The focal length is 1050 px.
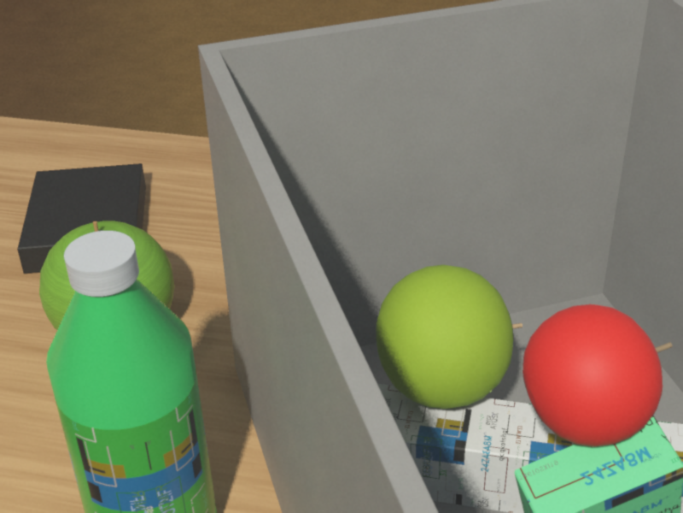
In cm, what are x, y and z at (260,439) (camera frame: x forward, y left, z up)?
(59.9, 4.6, -10.4)

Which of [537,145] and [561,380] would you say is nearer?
[561,380]

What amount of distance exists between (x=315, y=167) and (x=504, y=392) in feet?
0.593

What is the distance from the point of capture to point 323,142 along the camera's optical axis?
22.61 inches

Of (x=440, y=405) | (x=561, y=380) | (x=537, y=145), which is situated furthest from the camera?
(x=537, y=145)

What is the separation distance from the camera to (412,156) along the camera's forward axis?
59.7cm

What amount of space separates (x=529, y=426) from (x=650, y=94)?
0.668 feet

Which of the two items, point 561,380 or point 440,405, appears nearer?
point 561,380

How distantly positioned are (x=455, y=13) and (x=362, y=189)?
0.112m

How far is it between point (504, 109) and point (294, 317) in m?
0.248

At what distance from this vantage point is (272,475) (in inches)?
22.69

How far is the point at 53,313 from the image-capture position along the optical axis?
2.104 feet

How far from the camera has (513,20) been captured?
0.565 metres

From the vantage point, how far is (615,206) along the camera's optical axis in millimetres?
665

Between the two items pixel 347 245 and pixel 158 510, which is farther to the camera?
pixel 347 245

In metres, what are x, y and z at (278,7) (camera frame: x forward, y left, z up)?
(2.733, 0.163, 0.648)

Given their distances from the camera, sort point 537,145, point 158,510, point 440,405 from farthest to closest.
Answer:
point 537,145 → point 440,405 → point 158,510

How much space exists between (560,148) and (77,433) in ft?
1.066

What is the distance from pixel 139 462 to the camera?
0.482 metres

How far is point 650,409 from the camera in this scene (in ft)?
1.466

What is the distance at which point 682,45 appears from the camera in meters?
0.560

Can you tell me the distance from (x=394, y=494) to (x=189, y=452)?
22.5 centimetres

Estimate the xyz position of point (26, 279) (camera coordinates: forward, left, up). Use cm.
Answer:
(74.1, 22.2, -1.6)
